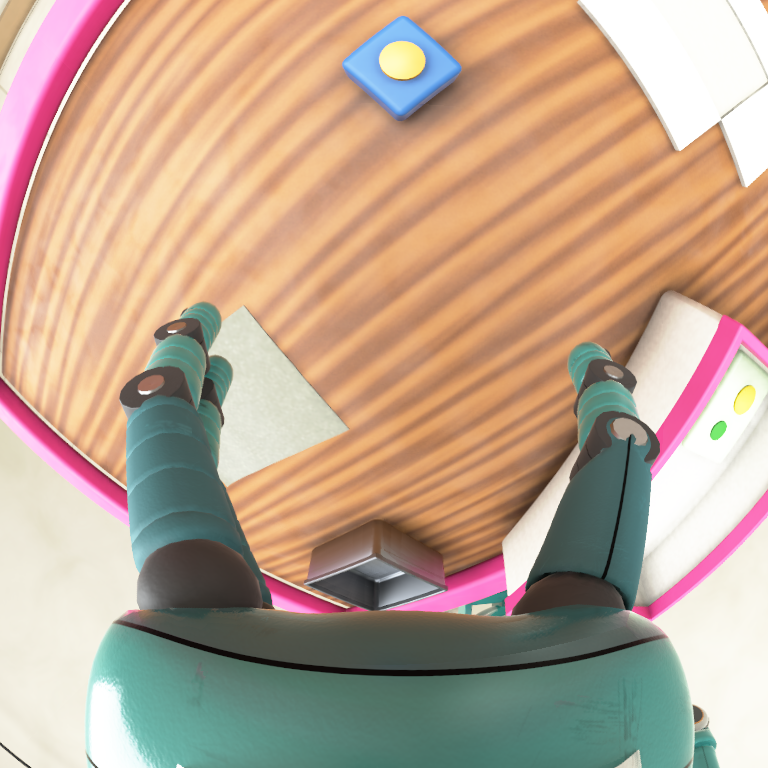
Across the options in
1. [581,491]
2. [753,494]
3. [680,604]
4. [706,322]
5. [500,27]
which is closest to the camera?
[581,491]

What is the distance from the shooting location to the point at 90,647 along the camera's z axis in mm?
948

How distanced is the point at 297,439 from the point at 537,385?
203mm

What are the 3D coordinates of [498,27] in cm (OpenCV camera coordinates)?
(6.6, -20.5, 12.4)

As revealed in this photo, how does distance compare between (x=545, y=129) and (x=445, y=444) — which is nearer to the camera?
(x=545, y=129)

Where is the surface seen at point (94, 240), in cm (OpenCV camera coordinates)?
(-22.5, -11.2, 19.8)

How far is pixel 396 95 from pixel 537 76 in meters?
0.092

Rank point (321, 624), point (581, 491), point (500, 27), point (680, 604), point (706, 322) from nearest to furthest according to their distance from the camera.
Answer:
1. point (321, 624)
2. point (581, 491)
3. point (500, 27)
4. point (706, 322)
5. point (680, 604)

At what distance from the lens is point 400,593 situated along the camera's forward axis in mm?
404

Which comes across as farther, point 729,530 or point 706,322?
point 729,530

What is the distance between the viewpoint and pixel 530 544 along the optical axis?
0.942 feet

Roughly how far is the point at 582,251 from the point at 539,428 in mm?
152

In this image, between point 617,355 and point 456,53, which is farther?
point 617,355

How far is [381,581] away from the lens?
441mm

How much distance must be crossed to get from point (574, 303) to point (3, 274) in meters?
0.508

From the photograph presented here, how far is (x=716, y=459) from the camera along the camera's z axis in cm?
25.1

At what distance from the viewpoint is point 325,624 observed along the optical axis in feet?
0.109

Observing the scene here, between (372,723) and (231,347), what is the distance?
10.32 inches

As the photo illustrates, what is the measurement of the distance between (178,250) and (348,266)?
0.122 meters

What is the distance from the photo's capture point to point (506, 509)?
1.152ft

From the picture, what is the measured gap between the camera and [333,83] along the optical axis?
151 millimetres

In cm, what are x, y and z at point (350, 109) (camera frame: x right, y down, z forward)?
(-1.9, -15.6, 16.1)

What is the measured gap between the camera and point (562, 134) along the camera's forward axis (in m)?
0.160
